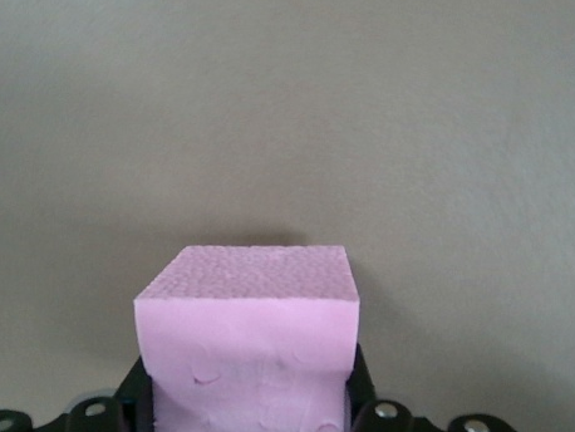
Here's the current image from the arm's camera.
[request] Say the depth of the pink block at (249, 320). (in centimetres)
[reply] Maybe 12.8 centimetres.
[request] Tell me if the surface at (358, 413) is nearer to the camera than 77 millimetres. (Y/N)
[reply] N
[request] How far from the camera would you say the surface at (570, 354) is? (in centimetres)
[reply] Looks like 21.8 centimetres.
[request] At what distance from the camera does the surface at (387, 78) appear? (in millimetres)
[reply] 198 millimetres.
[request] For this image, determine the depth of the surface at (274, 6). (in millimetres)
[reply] Somewhere near 192 millimetres.
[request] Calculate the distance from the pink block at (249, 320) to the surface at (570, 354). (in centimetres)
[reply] I'd say 16.6 centimetres.
